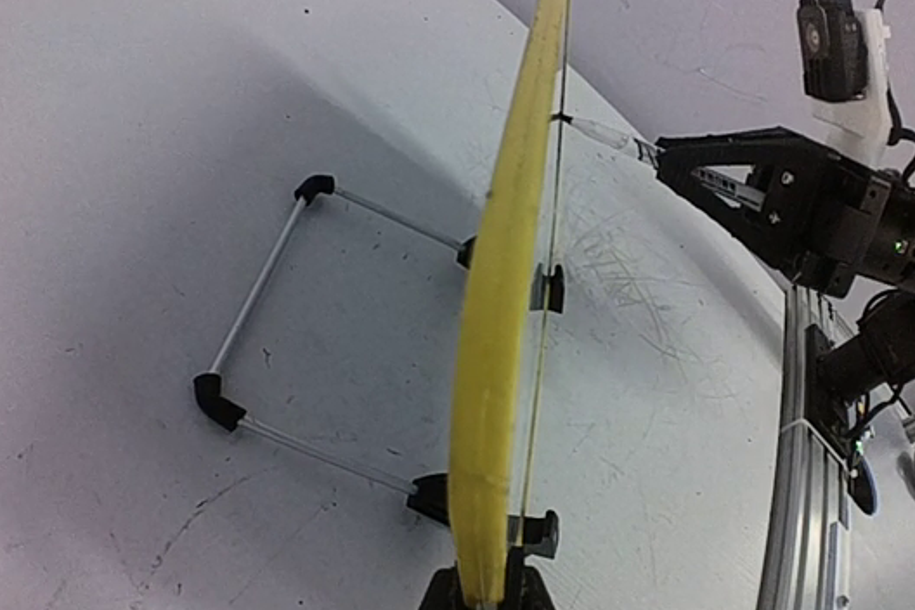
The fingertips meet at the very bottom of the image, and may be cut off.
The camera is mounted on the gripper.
[INFO] finger-to-board @ (493, 401) gap (mm): 53
